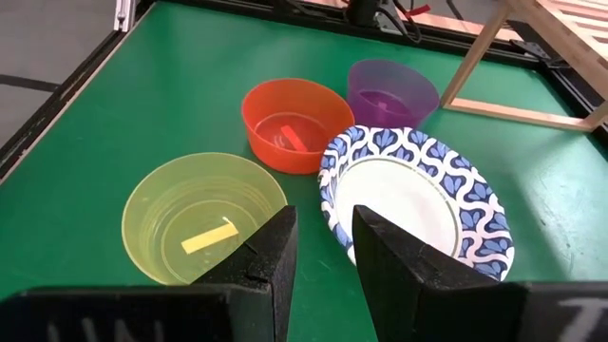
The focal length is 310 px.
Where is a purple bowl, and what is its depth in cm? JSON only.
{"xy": [391, 93], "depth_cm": 43.6}
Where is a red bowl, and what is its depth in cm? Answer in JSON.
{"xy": [290, 122], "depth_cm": 37.2}
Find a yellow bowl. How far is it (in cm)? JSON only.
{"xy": [201, 221], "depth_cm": 27.1}
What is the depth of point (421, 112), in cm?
39.6
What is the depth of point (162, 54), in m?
0.42
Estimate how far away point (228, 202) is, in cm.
28.7
